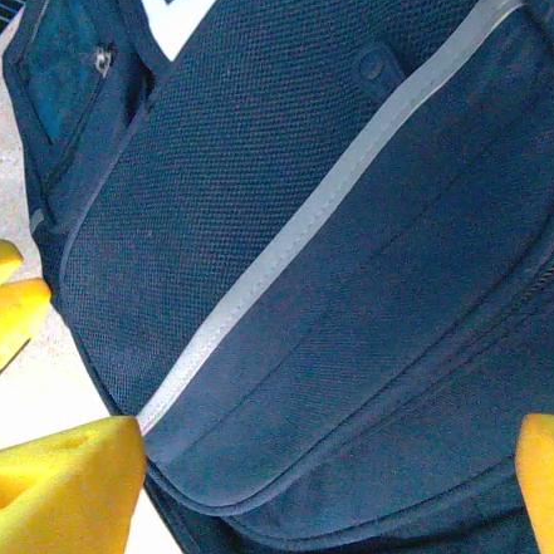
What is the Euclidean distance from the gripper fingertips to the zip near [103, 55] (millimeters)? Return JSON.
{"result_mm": 267}
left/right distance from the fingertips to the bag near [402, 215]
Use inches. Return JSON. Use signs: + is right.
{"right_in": 0.8}
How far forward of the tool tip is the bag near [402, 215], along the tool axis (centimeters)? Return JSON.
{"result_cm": 6.2}
